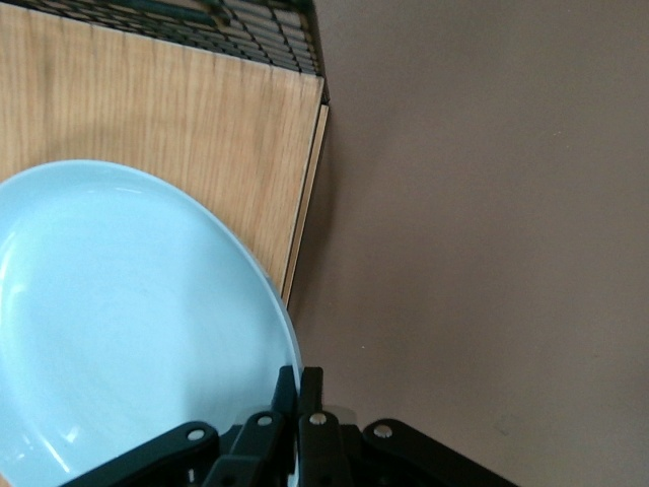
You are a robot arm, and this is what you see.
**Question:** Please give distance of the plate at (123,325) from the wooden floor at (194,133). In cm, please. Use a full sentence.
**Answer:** The 3D distance between the plate at (123,325) and the wooden floor at (194,133) comes to 8.7 centimeters.

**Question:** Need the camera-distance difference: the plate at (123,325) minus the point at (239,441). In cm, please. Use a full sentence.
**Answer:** Depth-wise, the plate at (123,325) exceeds the point at (239,441) by 5.0 centimeters.

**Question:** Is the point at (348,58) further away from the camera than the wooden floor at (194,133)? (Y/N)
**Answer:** Y.

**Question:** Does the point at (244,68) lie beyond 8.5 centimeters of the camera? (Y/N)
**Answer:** Y.

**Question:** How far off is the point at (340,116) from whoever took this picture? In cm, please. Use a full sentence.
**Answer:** The estimated depth of the point at (340,116) from the camera is 33.1 centimeters.

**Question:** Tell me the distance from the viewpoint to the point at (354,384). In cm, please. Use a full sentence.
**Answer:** In this image, the depth of the point at (354,384) is roughly 40.4 centimeters.

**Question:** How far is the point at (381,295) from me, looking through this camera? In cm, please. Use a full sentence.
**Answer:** The scene depth at the point at (381,295) is 37.5 centimeters.

